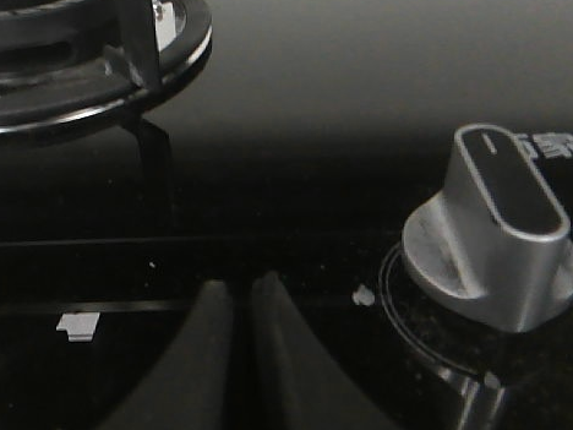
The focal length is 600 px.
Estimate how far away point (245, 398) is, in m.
0.111
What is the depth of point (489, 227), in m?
0.138
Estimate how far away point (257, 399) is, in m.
0.098
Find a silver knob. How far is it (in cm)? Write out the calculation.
Pixel: (489, 250)
Edges: (460, 312), (538, 172)
Size in the image = sqrt((538 - 460)**2 + (312 - 172)**2) = 160 px
Physical size ~ 3.9 cm
Depth = focal length * physical size / size in the image = 600 * 3.9 / 160 = 14.6 cm
